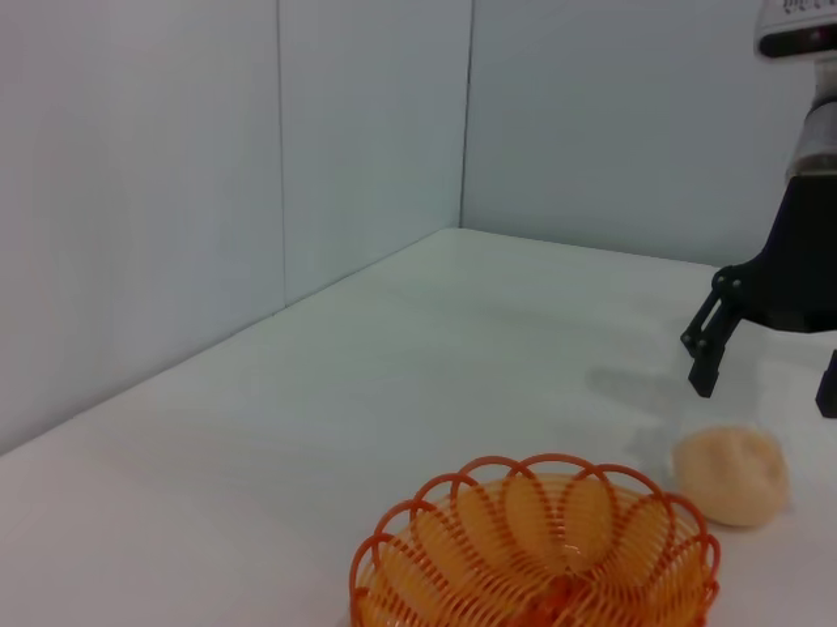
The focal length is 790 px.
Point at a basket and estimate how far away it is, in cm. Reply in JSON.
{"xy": [536, 554], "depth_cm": 38.3}
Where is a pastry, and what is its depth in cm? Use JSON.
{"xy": [734, 474], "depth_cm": 43.9}
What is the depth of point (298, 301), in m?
0.753
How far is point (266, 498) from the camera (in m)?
0.453
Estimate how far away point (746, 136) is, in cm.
86.2
